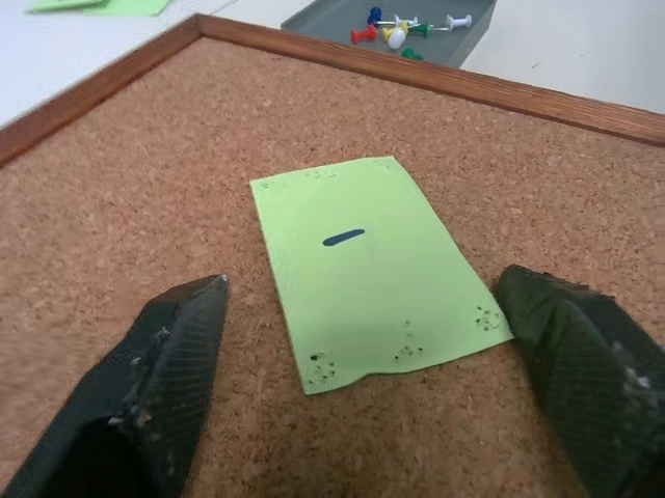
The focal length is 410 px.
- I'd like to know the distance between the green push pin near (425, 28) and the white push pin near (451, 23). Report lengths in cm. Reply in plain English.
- Estimated: 1.5 centimetres.
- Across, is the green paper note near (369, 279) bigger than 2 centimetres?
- yes
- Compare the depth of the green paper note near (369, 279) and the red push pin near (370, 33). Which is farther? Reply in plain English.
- The red push pin is more distant.
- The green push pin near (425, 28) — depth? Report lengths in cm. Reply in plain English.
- I'd say 21.5 centimetres.
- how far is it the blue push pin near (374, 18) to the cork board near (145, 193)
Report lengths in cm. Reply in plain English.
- About 16.8 centimetres.
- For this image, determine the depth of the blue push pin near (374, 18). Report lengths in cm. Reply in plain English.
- 22.5 centimetres from the camera.
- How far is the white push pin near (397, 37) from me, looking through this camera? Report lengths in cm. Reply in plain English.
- That's 20.5 centimetres.
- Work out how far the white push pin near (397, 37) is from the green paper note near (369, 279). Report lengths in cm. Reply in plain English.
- Close to 15.4 centimetres.
